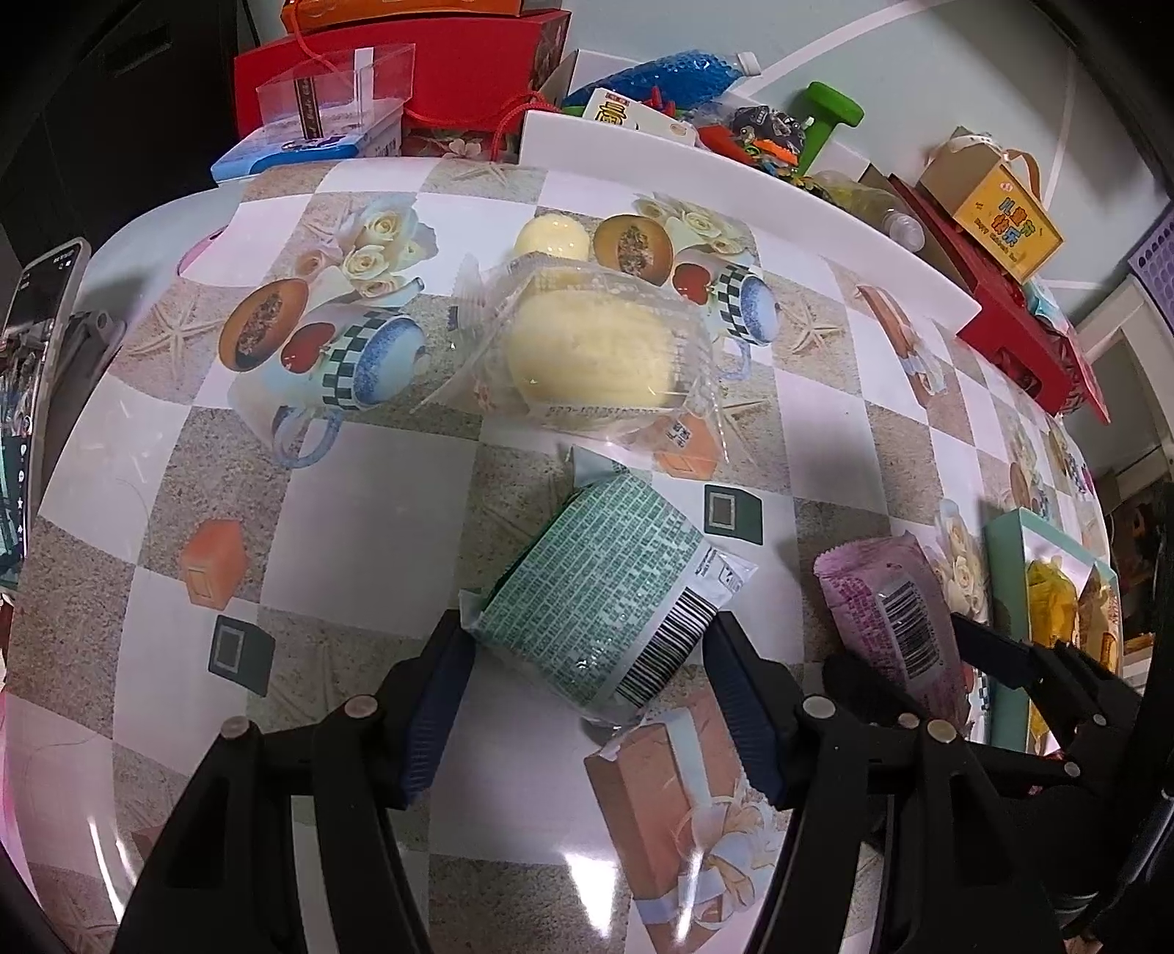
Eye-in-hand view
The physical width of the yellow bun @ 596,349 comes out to 5 centimeters.
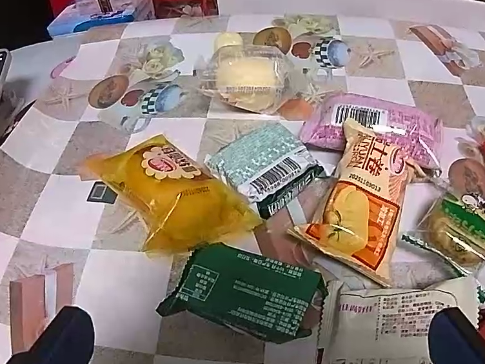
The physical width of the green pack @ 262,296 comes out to 4 centimeters.
